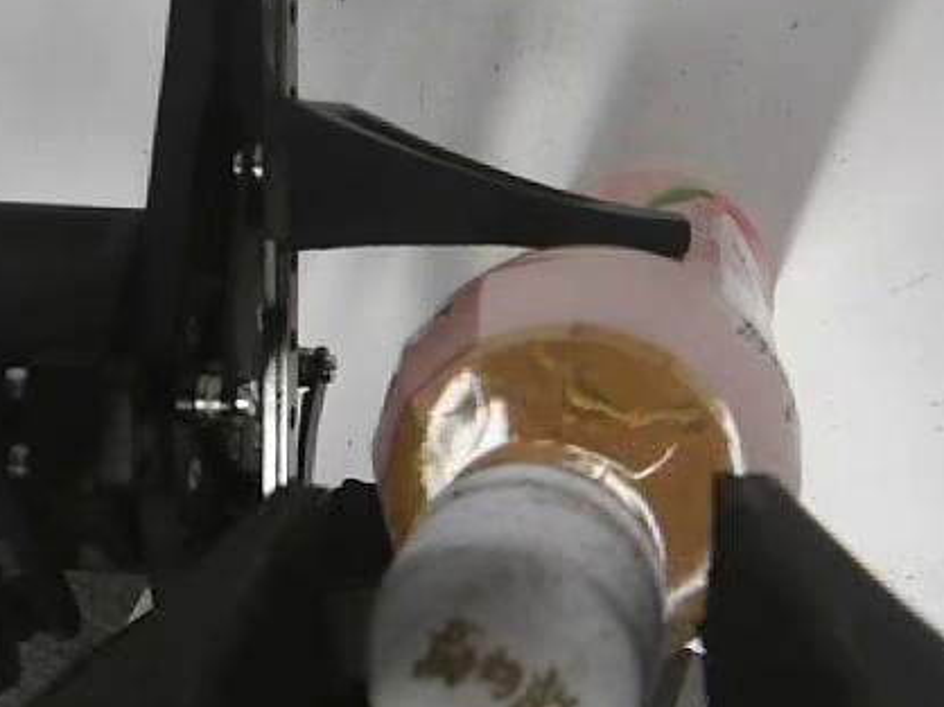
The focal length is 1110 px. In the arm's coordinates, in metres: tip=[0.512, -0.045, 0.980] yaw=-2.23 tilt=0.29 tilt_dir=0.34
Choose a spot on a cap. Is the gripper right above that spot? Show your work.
Cap: at (522, 644)
Spot straight below the gripper: (520, 561)
Error right in the picture ≈ 0.004 m
Error up in the picture ≈ 0.001 m
Picture right, in the arm's axes = (cos(yaw), sin(yaw)) = (cos(-2.23), sin(-2.23)) = (-0.612, -0.790)
Picture up, in the arm's axes = (-sin(yaw), cos(yaw)) = (0.790, -0.612)
Move = error right × picture right + error up × picture up = 0.004 × (-0.612, -0.790) + 0.001 × (0.790, -0.612) = (-0.002, -0.004) m
Goal = tip + move = (0.512, -0.045) + (-0.002, -0.004) = (0.510, -0.049) m
Distance to move = √((-0.002)² + (-0.004)²) = 0.004 m
Lined up (within 0.02 m)? 0.004 < 0.02, so yes
